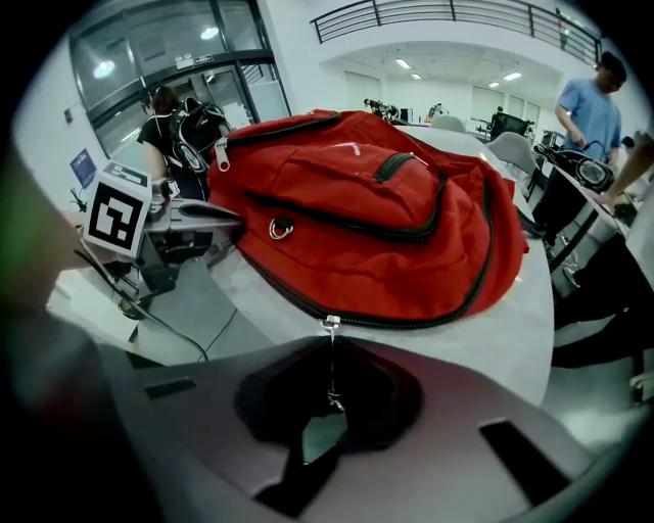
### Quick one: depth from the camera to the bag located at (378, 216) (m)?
0.13 metres

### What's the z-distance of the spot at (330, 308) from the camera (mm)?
131 millimetres

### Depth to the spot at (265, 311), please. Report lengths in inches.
6 inches

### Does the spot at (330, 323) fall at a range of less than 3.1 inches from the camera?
no

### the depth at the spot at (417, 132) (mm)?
567 millimetres

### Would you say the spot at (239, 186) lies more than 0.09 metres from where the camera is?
yes

